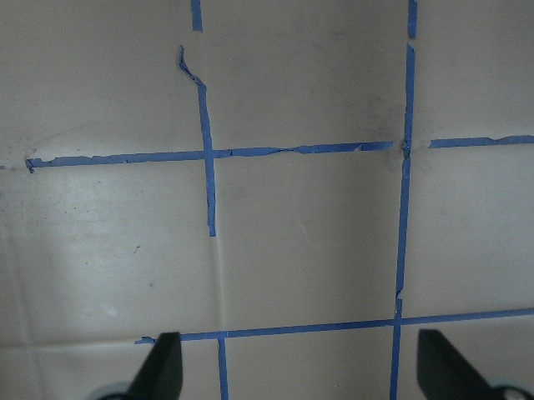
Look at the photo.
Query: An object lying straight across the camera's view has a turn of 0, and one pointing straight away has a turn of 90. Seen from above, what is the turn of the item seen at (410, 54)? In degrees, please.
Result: Around 87 degrees.
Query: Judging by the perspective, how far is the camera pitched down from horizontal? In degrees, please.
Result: Around 75 degrees.
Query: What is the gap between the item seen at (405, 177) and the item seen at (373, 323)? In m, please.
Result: Around 0.04 metres.
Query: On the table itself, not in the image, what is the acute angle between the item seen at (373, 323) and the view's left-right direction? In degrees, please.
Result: Around 2 degrees.
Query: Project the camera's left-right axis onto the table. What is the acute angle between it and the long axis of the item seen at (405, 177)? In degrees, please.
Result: Around 88 degrees.
